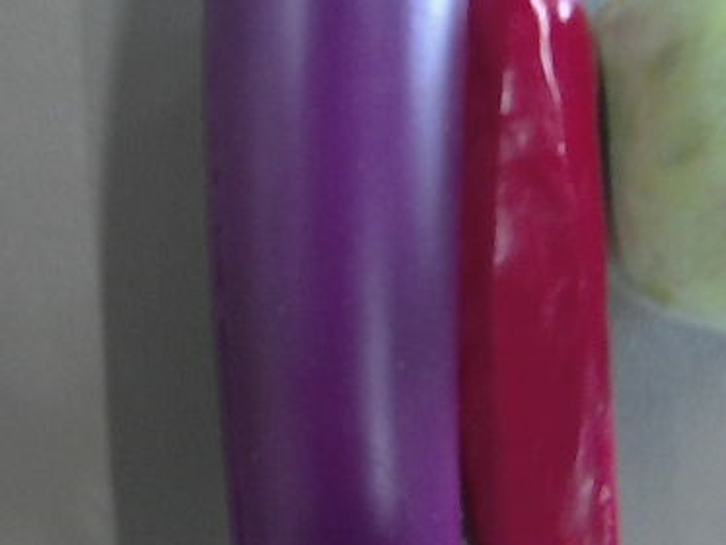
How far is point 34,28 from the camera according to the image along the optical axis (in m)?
0.160

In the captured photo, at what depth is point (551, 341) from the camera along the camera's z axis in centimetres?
15.4

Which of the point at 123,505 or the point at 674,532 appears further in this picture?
the point at 674,532

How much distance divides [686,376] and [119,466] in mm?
127

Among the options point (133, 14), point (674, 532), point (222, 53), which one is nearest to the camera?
point (222, 53)

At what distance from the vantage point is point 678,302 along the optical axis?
16.6 centimetres

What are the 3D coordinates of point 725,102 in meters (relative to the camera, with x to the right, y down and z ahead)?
(0.056, -0.027, 0.147)

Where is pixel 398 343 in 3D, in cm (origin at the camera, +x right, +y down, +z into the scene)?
(0.5, 1.1, 14.2)

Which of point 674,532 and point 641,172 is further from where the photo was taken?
point 674,532

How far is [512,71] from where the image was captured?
0.152 m

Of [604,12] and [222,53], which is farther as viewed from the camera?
[604,12]

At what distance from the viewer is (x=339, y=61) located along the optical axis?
0.449ft

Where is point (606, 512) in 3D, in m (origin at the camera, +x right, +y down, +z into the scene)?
(0.042, 0.041, 0.160)

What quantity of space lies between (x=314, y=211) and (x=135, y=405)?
59mm

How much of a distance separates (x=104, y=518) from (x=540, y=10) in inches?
4.74

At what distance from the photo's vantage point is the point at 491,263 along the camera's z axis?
151 millimetres

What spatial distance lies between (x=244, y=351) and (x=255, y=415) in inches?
0.41

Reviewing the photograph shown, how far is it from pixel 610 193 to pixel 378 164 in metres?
0.049

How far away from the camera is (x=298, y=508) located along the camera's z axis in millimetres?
143

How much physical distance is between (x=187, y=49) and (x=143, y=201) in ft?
0.099

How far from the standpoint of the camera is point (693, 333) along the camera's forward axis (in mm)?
212

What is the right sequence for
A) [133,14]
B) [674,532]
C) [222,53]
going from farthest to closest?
[674,532] → [133,14] → [222,53]

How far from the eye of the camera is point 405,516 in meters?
0.144
